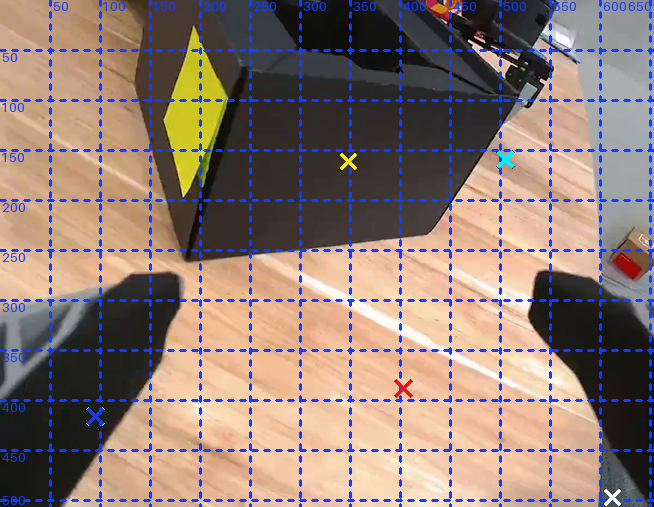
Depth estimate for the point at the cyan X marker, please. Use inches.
About 25.0in.

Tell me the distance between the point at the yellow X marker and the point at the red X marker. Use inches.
Just about 6.0in.

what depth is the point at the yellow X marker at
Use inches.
I'd say 13.7in.

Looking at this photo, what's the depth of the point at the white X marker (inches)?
Estimated at 49.9in.

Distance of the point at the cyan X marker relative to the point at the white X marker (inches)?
It comes to 42.0in.

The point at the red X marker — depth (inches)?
The point at the red X marker sits about 14.2in away.

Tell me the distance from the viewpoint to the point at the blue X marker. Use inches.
Its depth is about 3.6in.

